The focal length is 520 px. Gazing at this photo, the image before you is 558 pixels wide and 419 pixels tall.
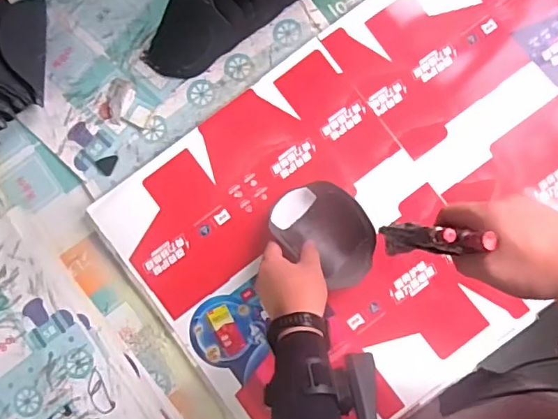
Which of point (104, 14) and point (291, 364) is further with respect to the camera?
point (104, 14)

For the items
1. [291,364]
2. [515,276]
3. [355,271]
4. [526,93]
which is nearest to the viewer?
[515,276]

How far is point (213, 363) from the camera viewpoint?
68.4 cm

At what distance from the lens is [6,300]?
0.719m

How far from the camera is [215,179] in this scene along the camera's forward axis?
720 mm

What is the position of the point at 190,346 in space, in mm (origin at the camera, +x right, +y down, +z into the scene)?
(-117, 182, 691)

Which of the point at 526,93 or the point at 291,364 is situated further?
the point at 526,93

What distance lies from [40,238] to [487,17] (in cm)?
70.2

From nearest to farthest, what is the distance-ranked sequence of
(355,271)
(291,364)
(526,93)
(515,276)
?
(515,276) < (291,364) < (355,271) < (526,93)

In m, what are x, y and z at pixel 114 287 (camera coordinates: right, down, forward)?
(-0.228, 0.108, 0.722)

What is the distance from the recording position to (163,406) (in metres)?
0.692

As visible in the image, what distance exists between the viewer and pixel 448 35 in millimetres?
737

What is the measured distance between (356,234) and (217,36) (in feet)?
1.074

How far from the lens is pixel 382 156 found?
2.345 feet

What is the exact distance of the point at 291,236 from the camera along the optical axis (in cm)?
65.6

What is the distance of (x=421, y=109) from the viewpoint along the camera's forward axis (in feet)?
2.386

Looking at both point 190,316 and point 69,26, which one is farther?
point 69,26

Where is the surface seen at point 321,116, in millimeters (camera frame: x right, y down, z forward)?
(58, -127, 726)

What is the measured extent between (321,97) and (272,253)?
0.809 ft

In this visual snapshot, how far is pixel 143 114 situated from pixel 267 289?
331 millimetres

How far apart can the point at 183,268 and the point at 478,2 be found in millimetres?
553

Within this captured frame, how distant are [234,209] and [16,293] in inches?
12.82

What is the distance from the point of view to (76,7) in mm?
789
